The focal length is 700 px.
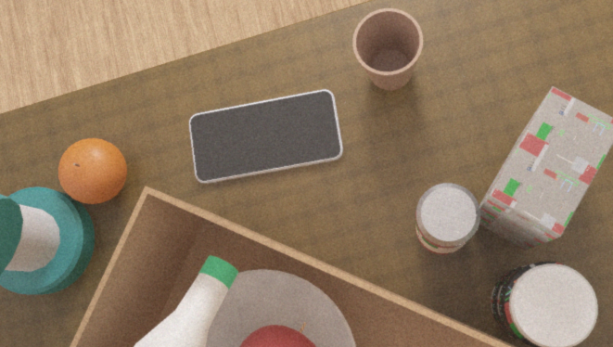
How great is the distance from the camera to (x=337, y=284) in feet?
2.344

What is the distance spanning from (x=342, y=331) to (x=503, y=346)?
178mm

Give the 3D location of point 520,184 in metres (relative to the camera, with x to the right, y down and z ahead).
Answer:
(0.164, 0.008, 0.535)

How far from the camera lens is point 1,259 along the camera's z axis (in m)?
0.618

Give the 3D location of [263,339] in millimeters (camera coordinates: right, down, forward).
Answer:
(-36, 141, 605)

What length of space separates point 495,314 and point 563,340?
10.9cm

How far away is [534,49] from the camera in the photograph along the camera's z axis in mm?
727

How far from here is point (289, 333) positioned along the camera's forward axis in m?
0.612

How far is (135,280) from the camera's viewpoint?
25.01 inches

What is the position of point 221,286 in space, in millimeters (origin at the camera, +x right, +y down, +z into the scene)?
(-72, 95, 601)

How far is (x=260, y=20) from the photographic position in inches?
70.41

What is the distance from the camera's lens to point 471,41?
73.9 centimetres

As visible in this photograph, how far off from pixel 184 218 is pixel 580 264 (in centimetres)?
39.0

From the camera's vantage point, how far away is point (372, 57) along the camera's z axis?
29.16 inches

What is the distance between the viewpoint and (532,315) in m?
0.557

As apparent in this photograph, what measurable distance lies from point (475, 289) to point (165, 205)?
0.312 metres

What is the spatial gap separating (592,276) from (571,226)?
51mm
